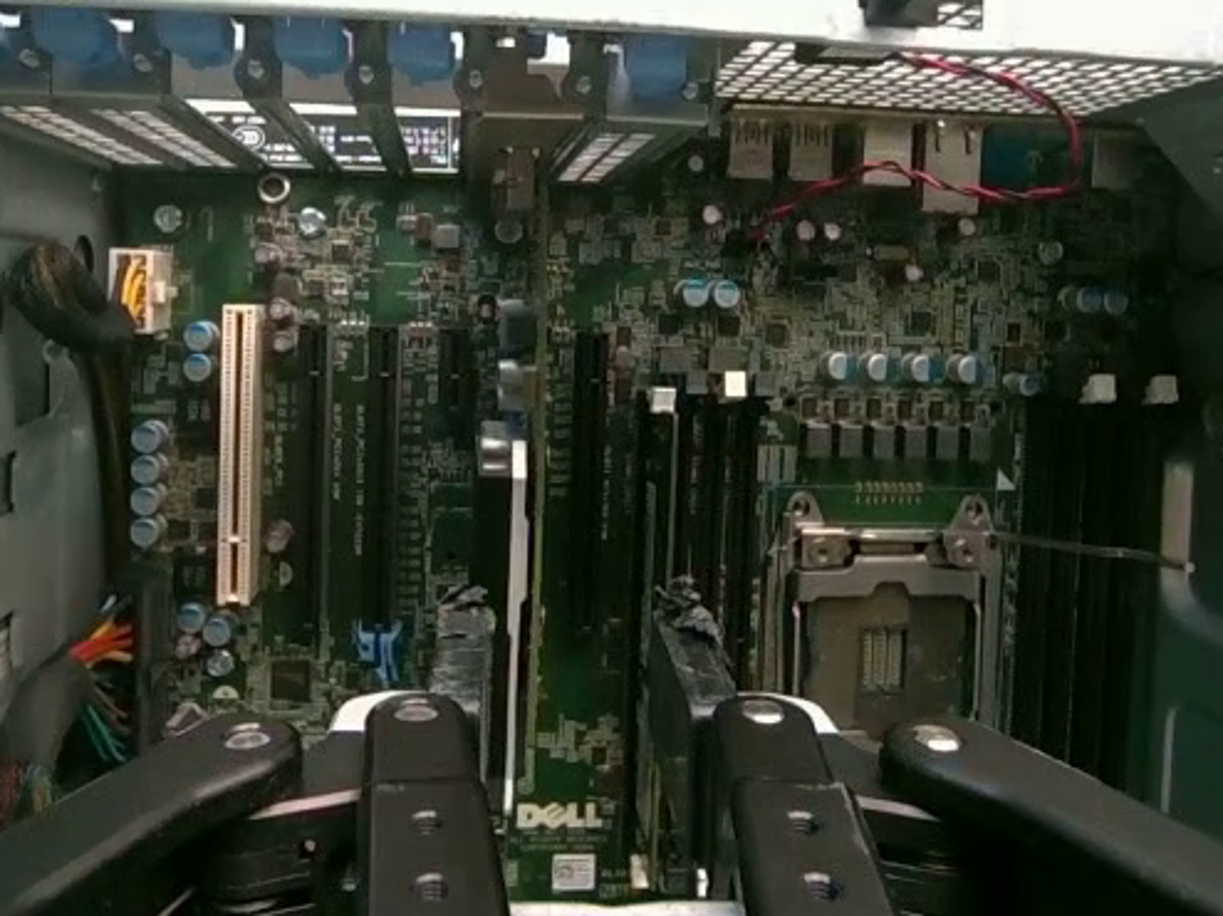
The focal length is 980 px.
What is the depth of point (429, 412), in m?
0.293
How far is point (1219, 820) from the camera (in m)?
0.286
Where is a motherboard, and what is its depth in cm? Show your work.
Position in the image: (454, 441)
Opposite edges: (135, 543), (1024, 484)
Span in the image = √((1024 − 135)² + (543 − 484)²) = 891 px
Real span ≈ 27.3 cm
Distance = focal length × real span / span in the image = 980 × 27.3 / 891 = 30.0 cm
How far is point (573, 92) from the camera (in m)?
0.185
